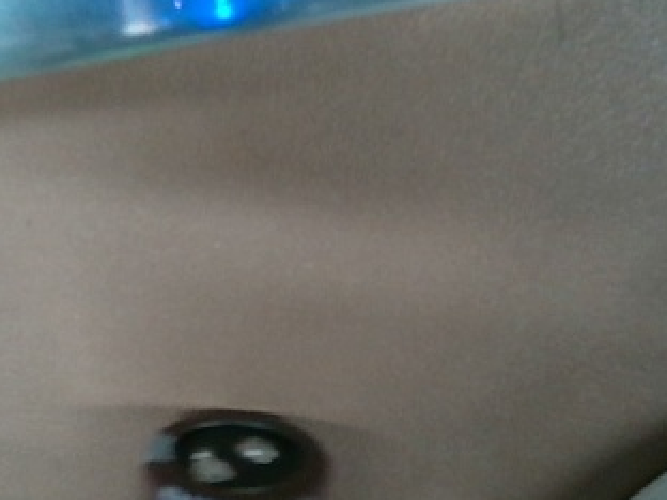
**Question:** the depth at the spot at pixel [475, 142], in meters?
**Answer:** 0.133 m

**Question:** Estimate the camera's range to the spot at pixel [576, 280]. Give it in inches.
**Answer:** 5.5 in

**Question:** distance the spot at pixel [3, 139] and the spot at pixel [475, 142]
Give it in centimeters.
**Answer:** 7.3 cm

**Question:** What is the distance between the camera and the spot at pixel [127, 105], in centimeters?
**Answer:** 12.7 cm

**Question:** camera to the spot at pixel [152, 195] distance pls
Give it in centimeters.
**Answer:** 13.1 cm

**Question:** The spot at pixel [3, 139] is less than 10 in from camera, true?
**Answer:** yes

